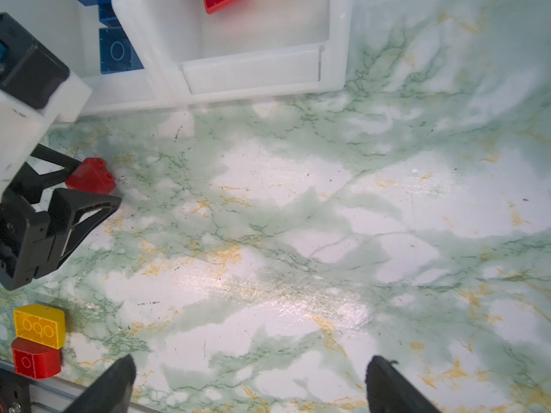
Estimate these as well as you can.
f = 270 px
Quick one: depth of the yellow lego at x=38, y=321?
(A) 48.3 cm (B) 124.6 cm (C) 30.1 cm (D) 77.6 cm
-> (C)
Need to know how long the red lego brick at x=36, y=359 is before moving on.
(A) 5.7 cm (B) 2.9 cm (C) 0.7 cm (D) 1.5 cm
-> (A)
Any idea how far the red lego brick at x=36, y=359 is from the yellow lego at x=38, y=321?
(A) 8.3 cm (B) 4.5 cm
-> (B)
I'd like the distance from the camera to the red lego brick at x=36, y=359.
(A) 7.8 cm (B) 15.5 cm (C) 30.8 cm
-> (C)
